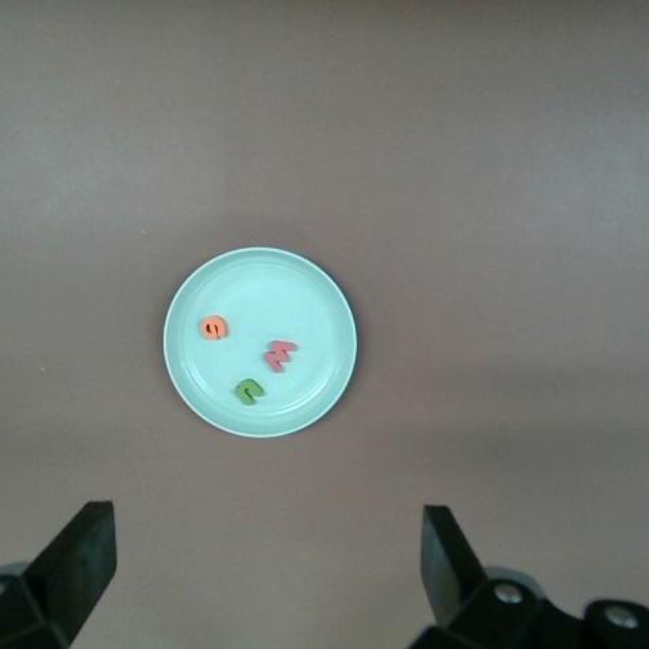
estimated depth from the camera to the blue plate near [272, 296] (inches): 22
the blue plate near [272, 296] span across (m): 0.20
